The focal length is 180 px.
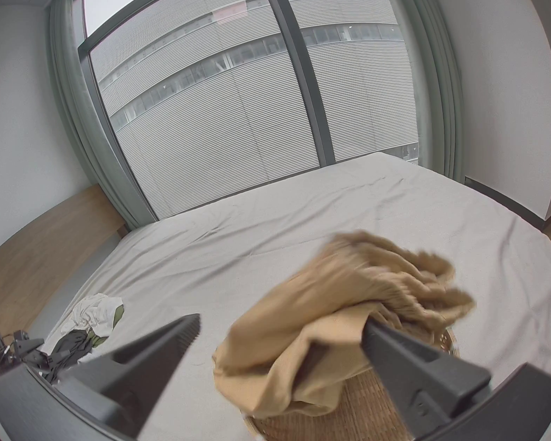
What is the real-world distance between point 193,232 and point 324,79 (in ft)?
3.62

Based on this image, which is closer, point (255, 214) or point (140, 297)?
point (140, 297)

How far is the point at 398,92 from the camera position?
875 millimetres

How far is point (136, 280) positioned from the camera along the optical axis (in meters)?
0.59

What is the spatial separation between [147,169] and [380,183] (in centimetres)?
146.9

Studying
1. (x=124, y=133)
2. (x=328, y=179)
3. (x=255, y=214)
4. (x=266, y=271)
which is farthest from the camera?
(x=124, y=133)

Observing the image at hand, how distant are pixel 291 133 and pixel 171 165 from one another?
84.8 cm

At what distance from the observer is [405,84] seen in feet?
2.76

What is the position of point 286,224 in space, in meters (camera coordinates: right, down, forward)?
(0.038, 0.015, 0.618)

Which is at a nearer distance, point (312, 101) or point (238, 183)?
point (312, 101)

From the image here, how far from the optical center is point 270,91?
0.99 metres

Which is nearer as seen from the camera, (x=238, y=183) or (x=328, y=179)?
(x=328, y=179)

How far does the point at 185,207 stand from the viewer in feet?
4.22

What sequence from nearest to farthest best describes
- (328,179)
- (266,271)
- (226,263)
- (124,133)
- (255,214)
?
(266,271) < (226,263) < (255,214) < (328,179) < (124,133)

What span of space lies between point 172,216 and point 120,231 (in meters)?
0.47

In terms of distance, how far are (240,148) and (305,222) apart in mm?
786

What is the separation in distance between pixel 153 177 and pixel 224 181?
55.2 cm

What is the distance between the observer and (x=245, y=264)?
49.9 cm

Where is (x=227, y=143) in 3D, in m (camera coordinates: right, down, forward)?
(-0.310, -0.503, 1.111)

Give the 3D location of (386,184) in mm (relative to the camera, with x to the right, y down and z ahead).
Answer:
(445, -143, 651)

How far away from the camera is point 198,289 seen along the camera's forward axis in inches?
18.30

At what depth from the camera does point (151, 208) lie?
126.6 cm

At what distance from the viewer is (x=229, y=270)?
0.50 metres
